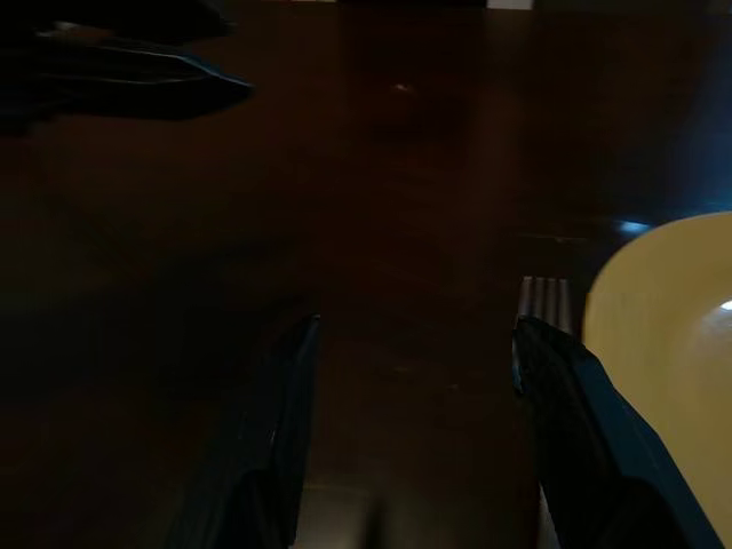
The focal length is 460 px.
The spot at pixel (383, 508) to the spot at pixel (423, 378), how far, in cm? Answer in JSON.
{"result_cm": 5.3}

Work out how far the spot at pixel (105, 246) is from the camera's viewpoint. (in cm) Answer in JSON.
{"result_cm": 26.7}

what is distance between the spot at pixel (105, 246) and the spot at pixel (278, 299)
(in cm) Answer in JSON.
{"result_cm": 11.9}

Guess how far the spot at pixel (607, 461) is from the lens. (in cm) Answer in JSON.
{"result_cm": 6.7}

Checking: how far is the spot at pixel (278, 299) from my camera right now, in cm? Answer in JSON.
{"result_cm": 22.6}

